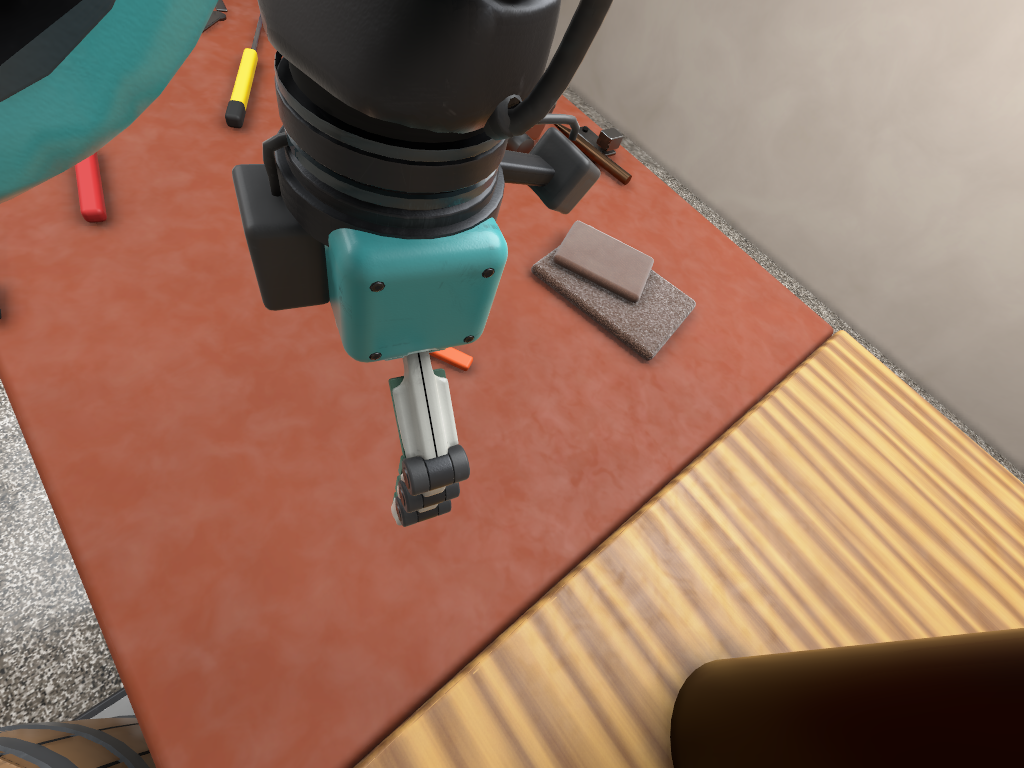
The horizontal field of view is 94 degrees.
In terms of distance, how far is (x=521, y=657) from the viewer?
1.761 feet

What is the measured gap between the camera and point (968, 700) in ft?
0.935

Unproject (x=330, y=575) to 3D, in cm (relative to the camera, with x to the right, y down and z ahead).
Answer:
(-20.7, 21.9, 54.2)

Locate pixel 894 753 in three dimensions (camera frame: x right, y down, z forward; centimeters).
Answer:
(24.8, 24.0, 30.8)

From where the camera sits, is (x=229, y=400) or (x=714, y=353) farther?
(x=714, y=353)

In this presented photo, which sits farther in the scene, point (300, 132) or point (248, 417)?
point (248, 417)

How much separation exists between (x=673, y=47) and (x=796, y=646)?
283.7cm

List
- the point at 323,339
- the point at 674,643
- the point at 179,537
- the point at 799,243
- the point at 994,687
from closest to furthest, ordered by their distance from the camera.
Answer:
the point at 994,687 → the point at 179,537 → the point at 674,643 → the point at 323,339 → the point at 799,243

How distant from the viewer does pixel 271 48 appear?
3.564 ft

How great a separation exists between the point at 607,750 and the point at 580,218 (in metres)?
0.917

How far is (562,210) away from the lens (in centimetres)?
20.5

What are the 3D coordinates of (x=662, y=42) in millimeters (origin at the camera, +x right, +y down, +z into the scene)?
(794, -1802, 2504)

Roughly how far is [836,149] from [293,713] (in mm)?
2739

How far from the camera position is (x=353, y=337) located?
5.94 inches

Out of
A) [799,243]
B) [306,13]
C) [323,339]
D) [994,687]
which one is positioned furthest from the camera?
[799,243]

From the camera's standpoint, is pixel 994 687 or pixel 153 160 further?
pixel 153 160

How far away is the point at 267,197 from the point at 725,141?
2.886m

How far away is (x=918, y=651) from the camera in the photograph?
1.127 feet

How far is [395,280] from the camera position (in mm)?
133

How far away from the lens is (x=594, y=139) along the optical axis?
3.976 feet

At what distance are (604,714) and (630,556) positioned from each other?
18.2 cm

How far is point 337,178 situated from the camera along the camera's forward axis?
12.3 centimetres

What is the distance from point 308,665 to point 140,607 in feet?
0.589
